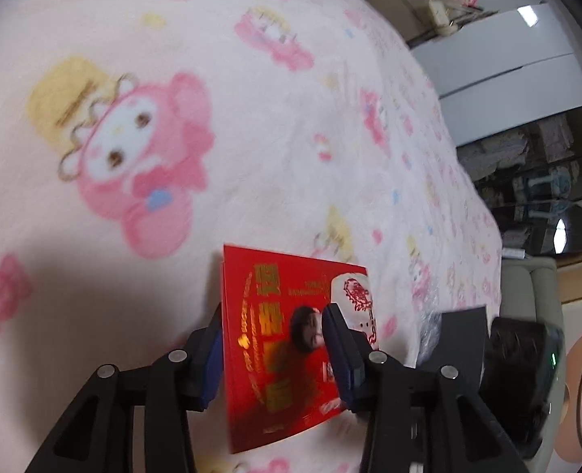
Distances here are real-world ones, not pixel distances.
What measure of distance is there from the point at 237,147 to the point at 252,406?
128mm

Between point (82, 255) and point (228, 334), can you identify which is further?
point (228, 334)

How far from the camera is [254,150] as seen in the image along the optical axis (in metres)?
0.136

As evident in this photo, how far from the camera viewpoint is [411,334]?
0.864 ft

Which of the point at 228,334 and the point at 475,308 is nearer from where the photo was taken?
the point at 228,334

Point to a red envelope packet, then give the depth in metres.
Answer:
(278, 330), 0.112 metres

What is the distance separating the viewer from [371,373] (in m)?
0.073

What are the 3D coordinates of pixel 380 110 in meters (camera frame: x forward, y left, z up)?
(0.270, -0.113, 0.158)

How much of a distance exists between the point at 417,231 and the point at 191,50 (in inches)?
13.06

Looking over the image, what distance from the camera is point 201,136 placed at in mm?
111

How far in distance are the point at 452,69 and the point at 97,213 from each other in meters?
1.934

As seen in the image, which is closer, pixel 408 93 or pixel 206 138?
pixel 206 138

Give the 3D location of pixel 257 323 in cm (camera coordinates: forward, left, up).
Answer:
(10.6, 1.5, -3.9)

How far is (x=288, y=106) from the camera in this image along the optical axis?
0.537ft

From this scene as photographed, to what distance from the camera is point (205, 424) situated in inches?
3.57

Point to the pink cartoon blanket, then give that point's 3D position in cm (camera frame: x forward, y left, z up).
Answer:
[155,143], at (9.4, 5.9, 4.2)

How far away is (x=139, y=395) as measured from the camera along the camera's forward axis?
0.057 metres

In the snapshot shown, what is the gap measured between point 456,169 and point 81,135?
971mm

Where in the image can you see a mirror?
(550,233)

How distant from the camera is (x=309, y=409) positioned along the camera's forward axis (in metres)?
0.107
